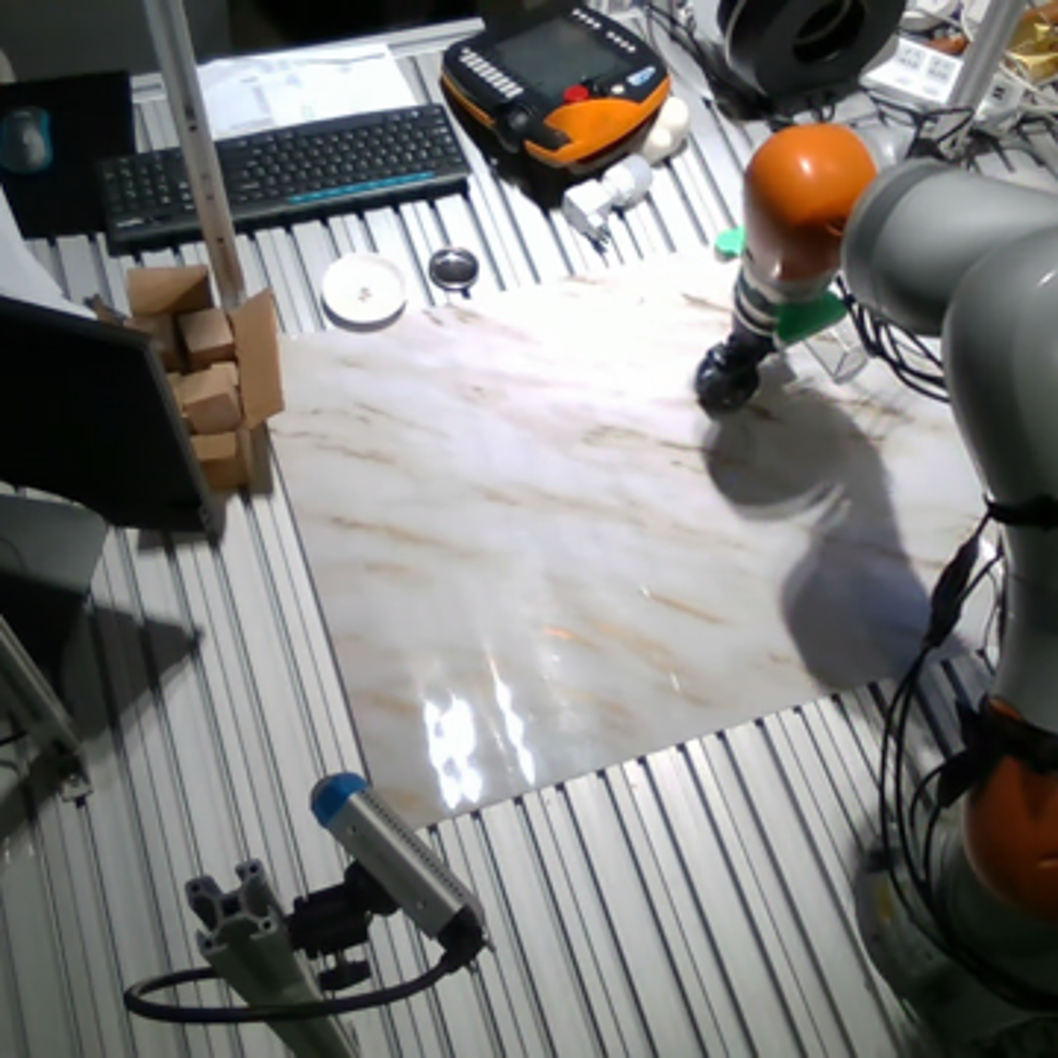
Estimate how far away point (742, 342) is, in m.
1.48
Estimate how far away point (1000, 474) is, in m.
0.92
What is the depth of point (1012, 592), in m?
0.97
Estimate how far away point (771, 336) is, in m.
1.45
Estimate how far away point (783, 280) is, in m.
1.31
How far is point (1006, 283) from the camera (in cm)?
86.6
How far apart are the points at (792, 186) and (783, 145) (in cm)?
3.9
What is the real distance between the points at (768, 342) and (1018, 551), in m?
0.57
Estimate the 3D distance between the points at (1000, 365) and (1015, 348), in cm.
1.5
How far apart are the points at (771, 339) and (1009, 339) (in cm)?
60.6
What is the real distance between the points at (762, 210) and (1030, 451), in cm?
43.3
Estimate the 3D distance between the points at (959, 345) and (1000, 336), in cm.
3.4
